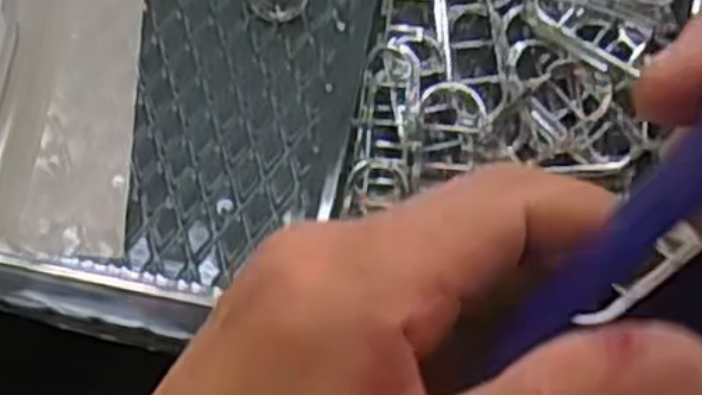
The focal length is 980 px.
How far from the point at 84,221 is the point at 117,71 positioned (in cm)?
5.4

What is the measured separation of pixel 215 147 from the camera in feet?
1.104

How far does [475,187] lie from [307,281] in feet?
0.131

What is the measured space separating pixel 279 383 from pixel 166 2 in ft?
0.639

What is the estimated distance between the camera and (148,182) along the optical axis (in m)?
0.333

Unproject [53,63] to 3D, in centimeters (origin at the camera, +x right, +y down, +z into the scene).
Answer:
(-10.3, -4.6, 33.1)

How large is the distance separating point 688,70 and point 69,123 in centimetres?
21.6

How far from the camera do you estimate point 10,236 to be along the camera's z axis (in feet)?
1.044

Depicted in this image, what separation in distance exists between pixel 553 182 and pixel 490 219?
16mm

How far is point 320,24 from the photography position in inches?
13.48

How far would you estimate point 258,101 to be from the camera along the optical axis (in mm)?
339

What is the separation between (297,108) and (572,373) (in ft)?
0.600

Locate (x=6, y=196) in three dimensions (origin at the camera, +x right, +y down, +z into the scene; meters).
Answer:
(-0.116, 0.000, 0.321)

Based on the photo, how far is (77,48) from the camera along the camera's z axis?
333 mm

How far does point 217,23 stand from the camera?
34.3cm

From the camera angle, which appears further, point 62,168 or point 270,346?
point 62,168

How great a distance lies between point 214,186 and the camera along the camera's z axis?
334mm

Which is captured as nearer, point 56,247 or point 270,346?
point 270,346

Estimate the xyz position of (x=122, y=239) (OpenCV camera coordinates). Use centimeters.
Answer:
(-7.8, 1.4, 32.9)

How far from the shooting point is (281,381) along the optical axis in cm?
18.5
